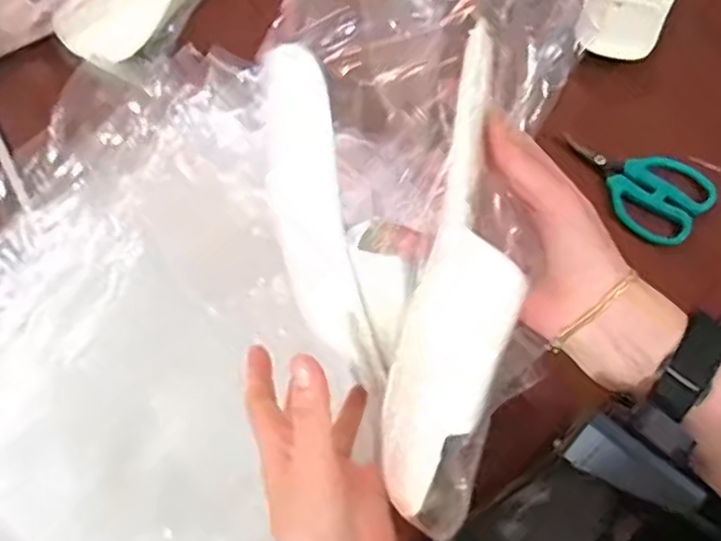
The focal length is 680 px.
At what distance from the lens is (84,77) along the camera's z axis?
0.654m

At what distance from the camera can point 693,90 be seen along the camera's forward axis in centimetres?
62.0

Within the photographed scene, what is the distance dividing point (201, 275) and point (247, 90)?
0.527 ft

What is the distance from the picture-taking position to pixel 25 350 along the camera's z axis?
1.754 ft

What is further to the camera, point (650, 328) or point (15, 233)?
point (15, 233)

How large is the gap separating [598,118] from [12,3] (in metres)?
0.575

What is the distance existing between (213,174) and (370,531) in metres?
0.347

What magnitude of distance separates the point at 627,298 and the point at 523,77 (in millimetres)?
128

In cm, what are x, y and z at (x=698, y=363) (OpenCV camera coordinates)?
(17.4, 4.8, 32.1)

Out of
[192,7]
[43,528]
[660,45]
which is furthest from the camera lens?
[192,7]

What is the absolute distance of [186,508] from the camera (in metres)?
0.491

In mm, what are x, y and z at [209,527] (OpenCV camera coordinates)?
(-99, 178, 490)

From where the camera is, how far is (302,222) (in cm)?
45.3

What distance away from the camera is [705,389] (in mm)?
315

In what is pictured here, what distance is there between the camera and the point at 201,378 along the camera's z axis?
1.757 feet

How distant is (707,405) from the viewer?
0.316 m

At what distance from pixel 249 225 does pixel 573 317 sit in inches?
12.28

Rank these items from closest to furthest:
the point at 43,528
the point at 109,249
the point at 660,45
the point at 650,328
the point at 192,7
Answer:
1. the point at 650,328
2. the point at 43,528
3. the point at 109,249
4. the point at 660,45
5. the point at 192,7

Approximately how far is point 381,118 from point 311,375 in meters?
0.144

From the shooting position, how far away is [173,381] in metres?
0.533

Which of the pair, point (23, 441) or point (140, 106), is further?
point (140, 106)

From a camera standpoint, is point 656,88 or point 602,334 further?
point 656,88

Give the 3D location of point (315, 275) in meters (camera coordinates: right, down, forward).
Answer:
(-0.025, 0.003, 0.458)
